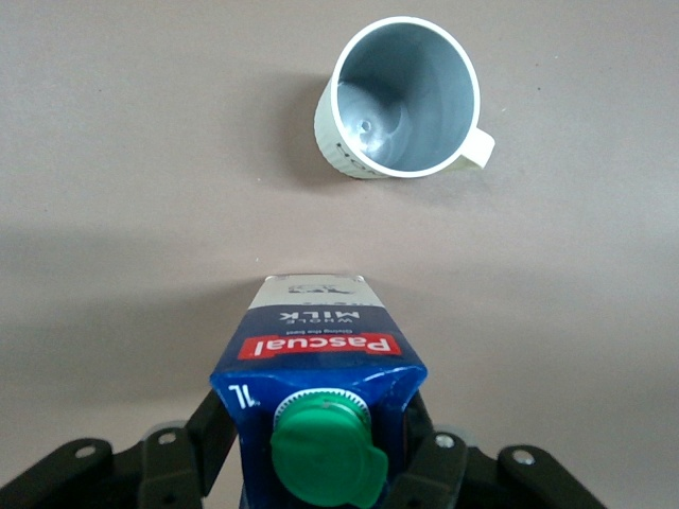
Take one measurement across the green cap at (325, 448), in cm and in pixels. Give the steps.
Actual size: about 3.1 cm
Endpoints: (270, 446), (383, 451)
Apparent size = sqrt((383 - 270)^2 + (451 - 446)^2) = 113 px
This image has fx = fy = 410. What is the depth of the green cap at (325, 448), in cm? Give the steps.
Distance from the camera = focal length * actual size / apparent size = 410 * 3.1 / 113 = 11.2 cm
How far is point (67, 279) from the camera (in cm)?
28.1
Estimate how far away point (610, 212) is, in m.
0.35
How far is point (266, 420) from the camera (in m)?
0.12
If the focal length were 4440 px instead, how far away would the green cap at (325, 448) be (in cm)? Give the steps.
Distance from the camera = focal length * actual size / apparent size = 4440 * 3.1 / 113 = 121.8 cm
